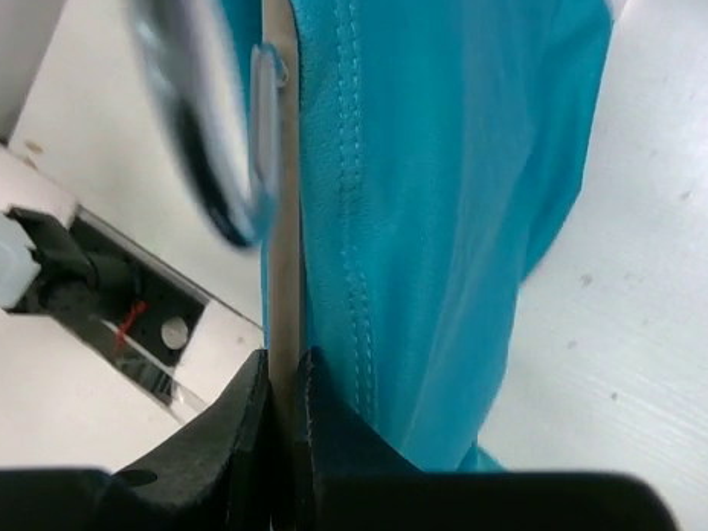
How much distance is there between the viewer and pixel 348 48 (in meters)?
0.115

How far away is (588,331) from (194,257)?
35.2 cm

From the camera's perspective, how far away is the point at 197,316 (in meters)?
0.563

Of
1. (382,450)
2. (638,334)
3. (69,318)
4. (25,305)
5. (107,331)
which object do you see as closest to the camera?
(382,450)

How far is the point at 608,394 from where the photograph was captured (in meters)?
0.425

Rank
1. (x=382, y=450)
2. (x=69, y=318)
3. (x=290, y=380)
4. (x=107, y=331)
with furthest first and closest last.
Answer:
(x=107, y=331), (x=69, y=318), (x=290, y=380), (x=382, y=450)

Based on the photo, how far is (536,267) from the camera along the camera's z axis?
45.2 centimetres

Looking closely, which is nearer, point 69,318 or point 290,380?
point 290,380

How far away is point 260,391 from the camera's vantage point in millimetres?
111

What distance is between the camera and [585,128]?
439mm

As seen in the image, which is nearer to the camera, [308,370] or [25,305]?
[308,370]

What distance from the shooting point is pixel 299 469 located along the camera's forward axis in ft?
0.253

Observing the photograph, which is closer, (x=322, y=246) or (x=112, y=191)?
(x=322, y=246)

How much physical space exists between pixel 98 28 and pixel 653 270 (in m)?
0.604

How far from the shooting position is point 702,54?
425mm

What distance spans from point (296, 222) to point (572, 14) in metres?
0.385

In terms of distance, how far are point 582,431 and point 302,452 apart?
15.53 inches

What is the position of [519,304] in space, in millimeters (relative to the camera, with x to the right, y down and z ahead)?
(121, 29, 454)

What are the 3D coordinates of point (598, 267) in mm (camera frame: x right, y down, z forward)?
(172, 2, 436)

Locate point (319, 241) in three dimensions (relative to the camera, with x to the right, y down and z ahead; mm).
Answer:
(-7, -5, 124)

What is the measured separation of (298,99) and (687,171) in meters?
0.389

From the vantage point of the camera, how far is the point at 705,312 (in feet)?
1.342

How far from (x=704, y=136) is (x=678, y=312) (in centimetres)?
11.9
